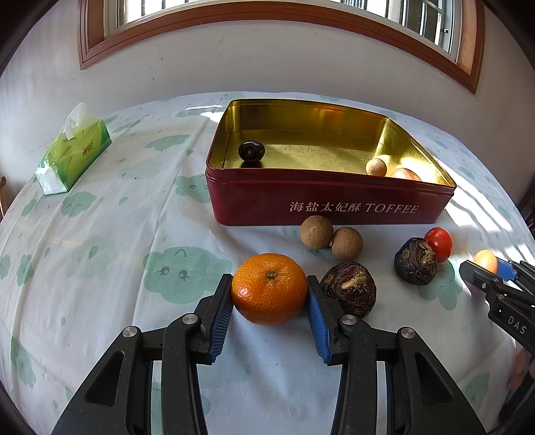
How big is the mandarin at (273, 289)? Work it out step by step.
Physical span ~ 3.9 cm
Edges: (231, 289), (307, 289)
Span in pixels = 307 - 231 = 76 px
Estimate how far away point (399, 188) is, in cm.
13.5
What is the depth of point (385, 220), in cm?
16.3
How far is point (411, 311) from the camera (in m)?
0.114
